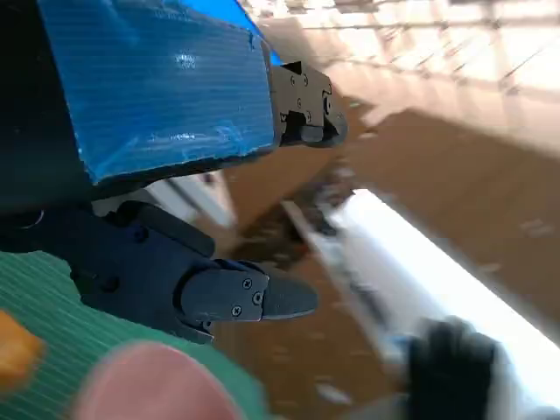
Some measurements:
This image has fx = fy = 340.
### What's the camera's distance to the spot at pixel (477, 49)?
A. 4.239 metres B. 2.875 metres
B. 2.875 metres

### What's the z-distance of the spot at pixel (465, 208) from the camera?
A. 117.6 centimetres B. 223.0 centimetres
B. 223.0 centimetres

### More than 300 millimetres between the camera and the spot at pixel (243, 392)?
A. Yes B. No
A. Yes

